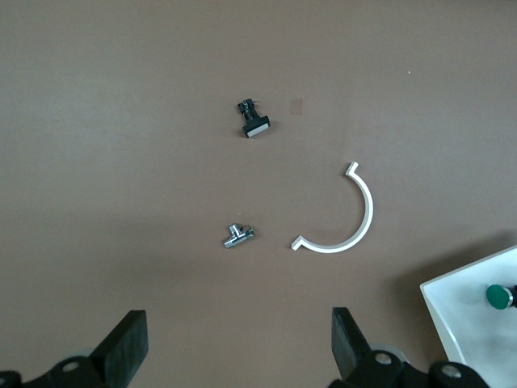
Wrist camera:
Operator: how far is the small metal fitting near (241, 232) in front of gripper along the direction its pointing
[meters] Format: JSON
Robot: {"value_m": 0.413}
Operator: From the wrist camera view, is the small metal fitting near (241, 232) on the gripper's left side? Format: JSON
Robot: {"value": true}
